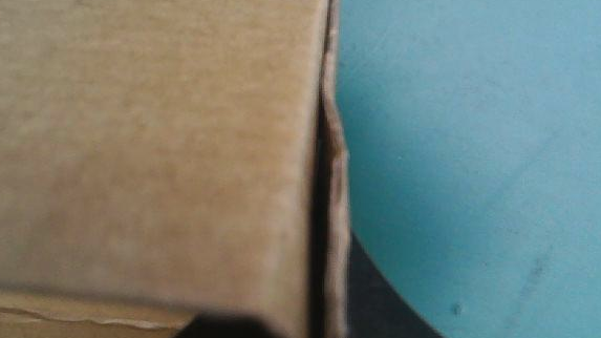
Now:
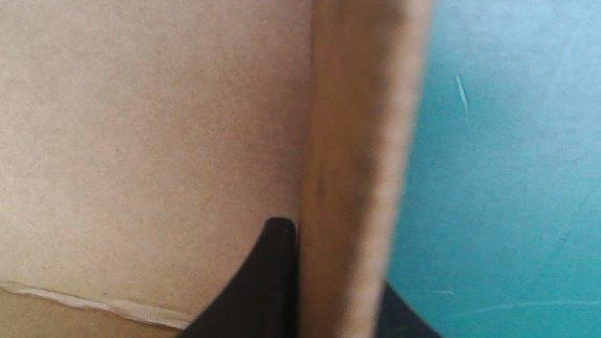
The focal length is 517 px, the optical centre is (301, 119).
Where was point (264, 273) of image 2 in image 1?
on the gripper
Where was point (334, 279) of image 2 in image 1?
on the gripper
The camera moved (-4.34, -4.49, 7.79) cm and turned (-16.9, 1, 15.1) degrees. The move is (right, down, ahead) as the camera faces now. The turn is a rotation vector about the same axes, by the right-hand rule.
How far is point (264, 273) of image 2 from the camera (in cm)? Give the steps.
In image 1: it moves with the camera, so can't triangulate
Estimated depth ≈ 9.1 cm
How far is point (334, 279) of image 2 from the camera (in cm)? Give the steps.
In image 1: it moves with the camera, so can't triangulate
Estimated depth ≈ 9.1 cm
